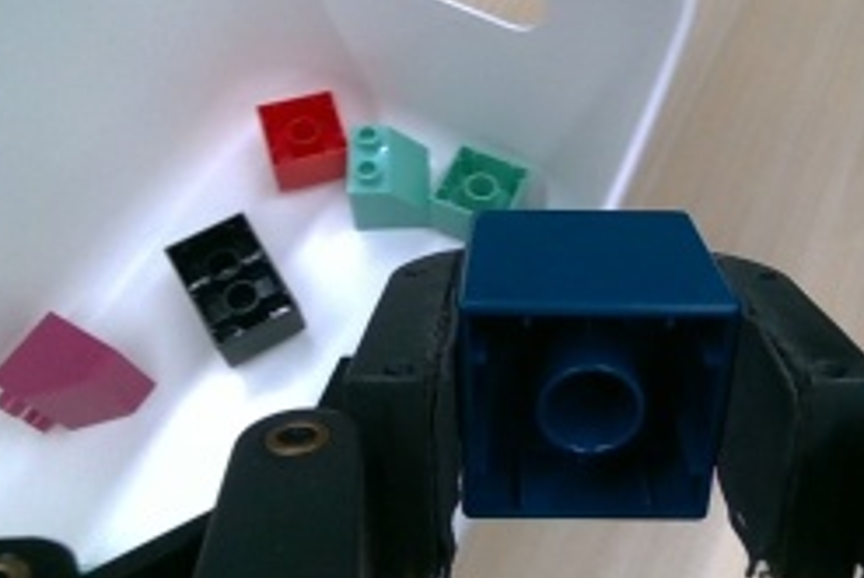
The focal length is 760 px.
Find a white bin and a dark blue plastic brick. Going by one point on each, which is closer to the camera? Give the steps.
White bin: at (33, 61), depth ≈ 23.1 cm
Dark blue plastic brick: at (596, 296), depth ≈ 8.2 cm
Depths: 8.2 < 23.1
Closer to the camera: dark blue plastic brick
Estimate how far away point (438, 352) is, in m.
0.080
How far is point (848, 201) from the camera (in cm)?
35.1
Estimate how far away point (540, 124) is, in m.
0.296
